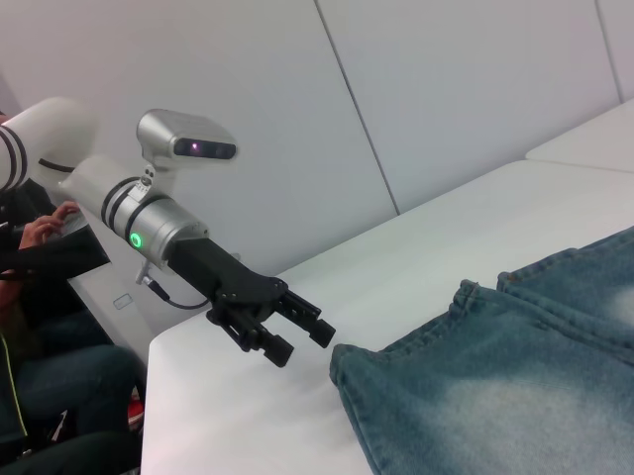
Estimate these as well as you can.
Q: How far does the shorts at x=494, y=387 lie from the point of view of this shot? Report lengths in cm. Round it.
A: ~43 cm.
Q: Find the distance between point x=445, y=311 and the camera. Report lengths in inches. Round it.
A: ~22 in.
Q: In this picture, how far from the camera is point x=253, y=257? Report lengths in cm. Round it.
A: ~87 cm.
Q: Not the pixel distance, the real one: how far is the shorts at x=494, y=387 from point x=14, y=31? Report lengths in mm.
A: ~666 mm.
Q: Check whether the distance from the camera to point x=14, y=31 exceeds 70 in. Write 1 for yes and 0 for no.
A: 0
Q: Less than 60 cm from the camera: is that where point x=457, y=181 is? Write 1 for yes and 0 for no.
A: 0
